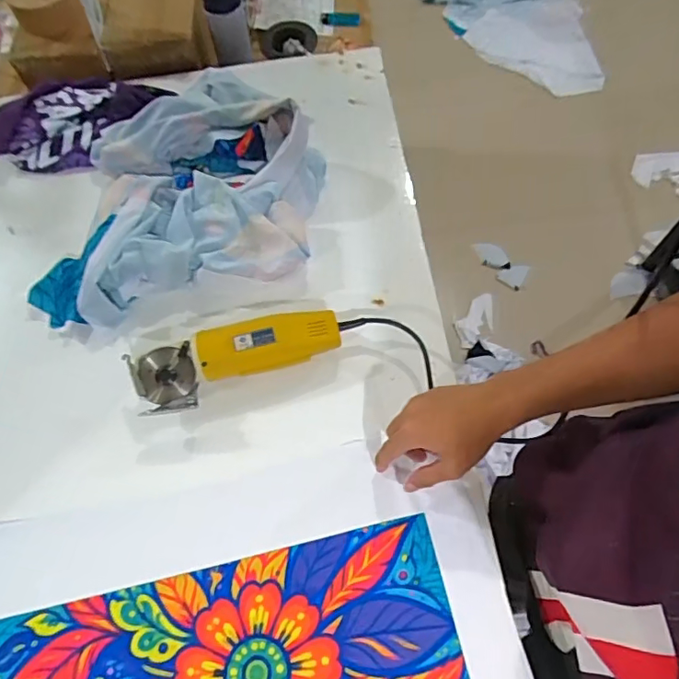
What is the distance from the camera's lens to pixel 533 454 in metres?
0.568

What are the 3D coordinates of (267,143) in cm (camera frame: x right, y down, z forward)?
(-10.1, -27.3, 72.9)

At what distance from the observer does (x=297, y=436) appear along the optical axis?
0.605 meters

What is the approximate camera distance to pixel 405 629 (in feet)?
1.685

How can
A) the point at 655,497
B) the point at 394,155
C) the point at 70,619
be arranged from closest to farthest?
the point at 655,497
the point at 70,619
the point at 394,155

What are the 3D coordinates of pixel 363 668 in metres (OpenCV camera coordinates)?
(0.023, 0.316, 0.501)

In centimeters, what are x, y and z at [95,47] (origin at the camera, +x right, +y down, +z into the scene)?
(-41.3, -49.4, 88.4)

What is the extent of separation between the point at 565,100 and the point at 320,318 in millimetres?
1796

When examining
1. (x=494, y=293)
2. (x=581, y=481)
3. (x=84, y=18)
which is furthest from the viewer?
(x=494, y=293)

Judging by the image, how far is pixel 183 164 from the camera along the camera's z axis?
78.2 cm

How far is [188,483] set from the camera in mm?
598

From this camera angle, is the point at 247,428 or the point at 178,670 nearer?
the point at 178,670

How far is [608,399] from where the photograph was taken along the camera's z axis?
0.466 m

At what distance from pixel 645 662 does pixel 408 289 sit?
1.503 feet

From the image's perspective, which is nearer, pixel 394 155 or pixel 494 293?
pixel 394 155

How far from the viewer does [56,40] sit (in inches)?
35.01

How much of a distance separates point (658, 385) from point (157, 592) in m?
0.522

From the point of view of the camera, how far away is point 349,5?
1183 mm

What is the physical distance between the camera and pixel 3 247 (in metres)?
0.764

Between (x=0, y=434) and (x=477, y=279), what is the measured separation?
1275mm

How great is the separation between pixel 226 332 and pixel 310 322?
0.321 feet

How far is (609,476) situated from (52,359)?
0.649 metres

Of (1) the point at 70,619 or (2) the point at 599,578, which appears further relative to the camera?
(1) the point at 70,619
